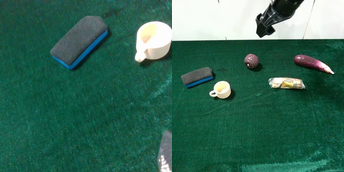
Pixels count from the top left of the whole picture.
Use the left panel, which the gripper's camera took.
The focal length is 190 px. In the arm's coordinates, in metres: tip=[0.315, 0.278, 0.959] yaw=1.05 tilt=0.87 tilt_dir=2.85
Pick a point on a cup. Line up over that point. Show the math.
Cup: pixel (154, 39)
Spot straight below the gripper: (95, 169)
Gap right in the image ≈ 0.135 m
Gap up in the image ≈ 0.237 m
Image right, in the arm's axes = (cos(yaw), sin(yaw)) = (cos(1.05), sin(1.05)) = (0.498, 0.867)
Image up, in the arm's axes = (-sin(yaw), cos(yaw)) = (-0.867, 0.498)
Move = gap right × image right + gap up × image up = 0.135 × (0.498, 0.867) + 0.237 × (-0.867, 0.498) = (-0.138, 0.235) m
Target = tip + move = (0.315, 0.278) + (-0.138, 0.235) = (0.177, 0.513) m
Distance to move = √((-0.138)² + 0.235²) = 0.273 m
Lined up to begin with (within 0.02 m)? 0.273 ≥ 0.02, so no
